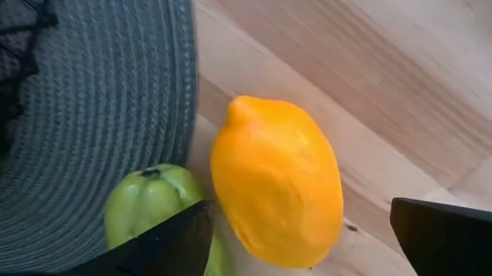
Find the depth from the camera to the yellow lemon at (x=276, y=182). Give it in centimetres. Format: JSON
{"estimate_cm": 10.8}

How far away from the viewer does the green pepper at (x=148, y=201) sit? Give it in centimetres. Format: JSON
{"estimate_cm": 11.3}

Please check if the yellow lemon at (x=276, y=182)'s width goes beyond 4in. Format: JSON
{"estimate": false}

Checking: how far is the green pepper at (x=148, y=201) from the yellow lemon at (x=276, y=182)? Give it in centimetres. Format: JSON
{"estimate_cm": 5.0}

